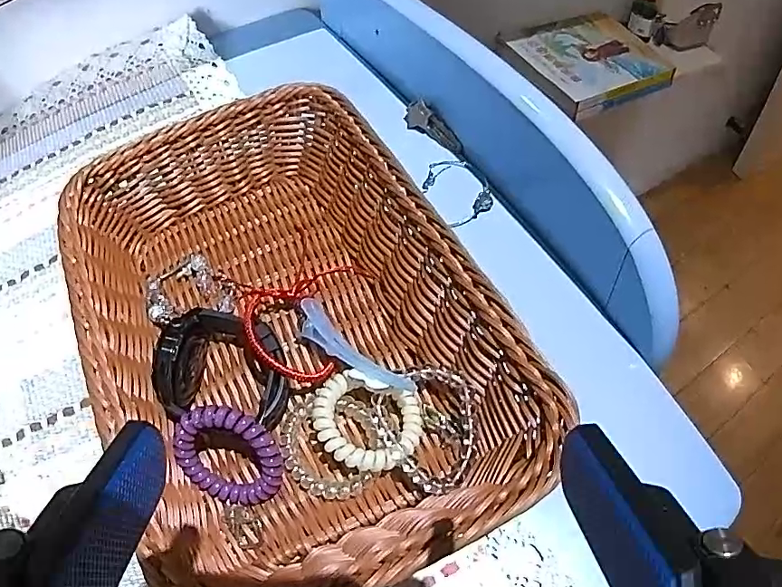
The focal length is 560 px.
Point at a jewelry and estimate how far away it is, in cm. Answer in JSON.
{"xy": [199, 420], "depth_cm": 23.8}
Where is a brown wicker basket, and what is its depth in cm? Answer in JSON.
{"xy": [280, 183], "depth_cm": 37.6}
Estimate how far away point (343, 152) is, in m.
0.343
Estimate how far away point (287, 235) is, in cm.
34.6
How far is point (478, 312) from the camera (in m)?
0.256
